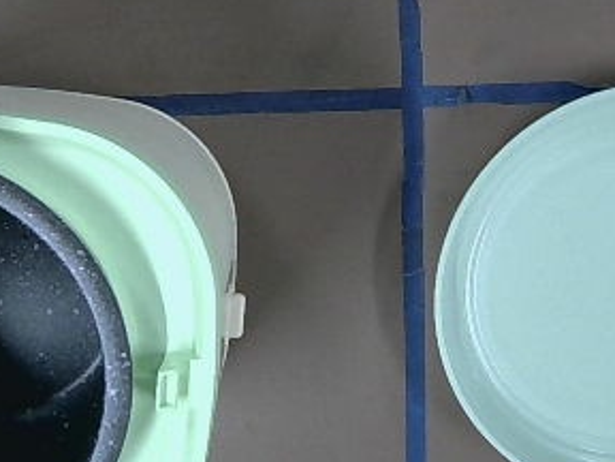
The photo places the spot at pixel (105, 20) at a depth of forty-five centimetres.
The camera sees the spot at pixel (50, 52) at a depth of forty-six centimetres.
The Euclidean distance from the spot at pixel (227, 375) to the spot at pixel (105, 20) measures eighteen centimetres.
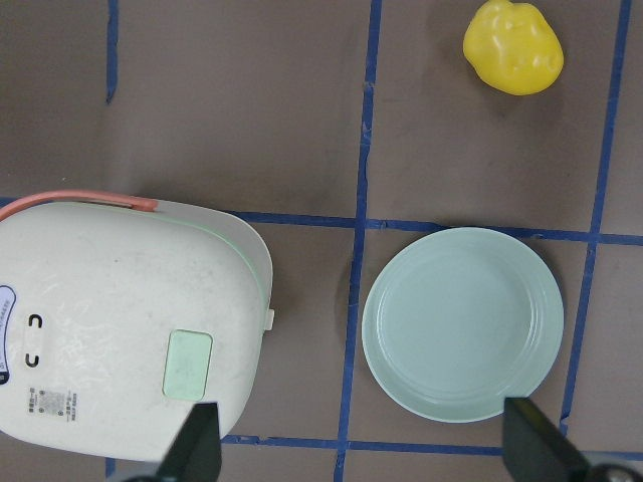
The photo places the spot at pixel (533, 314) at a depth of forty-seven centimetres.
The camera sees the spot at pixel (505, 460) at a depth of fifteen centimetres.
The Euclidean distance from the spot at pixel (137, 227) to the spot at pixel (299, 205) measures twenty centimetres.
